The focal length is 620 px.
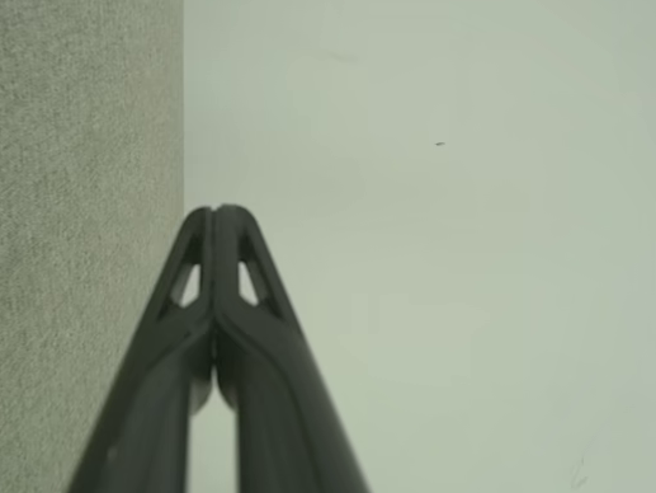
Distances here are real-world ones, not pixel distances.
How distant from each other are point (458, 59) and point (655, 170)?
7.61 inches

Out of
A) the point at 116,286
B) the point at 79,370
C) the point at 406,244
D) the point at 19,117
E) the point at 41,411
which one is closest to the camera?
the point at 19,117

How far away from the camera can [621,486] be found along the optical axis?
71.0cm

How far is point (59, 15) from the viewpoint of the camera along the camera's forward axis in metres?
0.189

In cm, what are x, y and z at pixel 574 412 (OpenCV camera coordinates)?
(23.9, 16.5, 67.4)

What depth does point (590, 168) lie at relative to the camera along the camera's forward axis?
0.569 metres

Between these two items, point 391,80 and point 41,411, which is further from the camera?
point 391,80

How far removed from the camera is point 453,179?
573mm

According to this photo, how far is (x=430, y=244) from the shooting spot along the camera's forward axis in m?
0.599

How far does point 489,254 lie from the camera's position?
60.4 centimetres

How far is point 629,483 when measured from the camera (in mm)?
707

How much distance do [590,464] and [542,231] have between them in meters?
0.271

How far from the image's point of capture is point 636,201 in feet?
1.911

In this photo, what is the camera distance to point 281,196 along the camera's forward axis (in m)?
0.577

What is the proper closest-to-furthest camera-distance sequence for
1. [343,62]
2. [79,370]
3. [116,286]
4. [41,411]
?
1. [41,411]
2. [79,370]
3. [116,286]
4. [343,62]

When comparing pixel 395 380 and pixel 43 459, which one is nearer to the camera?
pixel 43 459

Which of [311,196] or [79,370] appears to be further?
[311,196]

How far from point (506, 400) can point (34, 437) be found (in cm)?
54.2

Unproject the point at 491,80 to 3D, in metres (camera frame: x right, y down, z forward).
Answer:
(0.133, -0.138, 0.538)

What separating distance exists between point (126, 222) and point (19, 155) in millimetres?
117

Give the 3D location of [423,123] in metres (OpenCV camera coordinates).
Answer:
(0.079, -0.105, 0.551)

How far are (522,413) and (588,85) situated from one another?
1.077 feet

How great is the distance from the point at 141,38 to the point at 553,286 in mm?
465
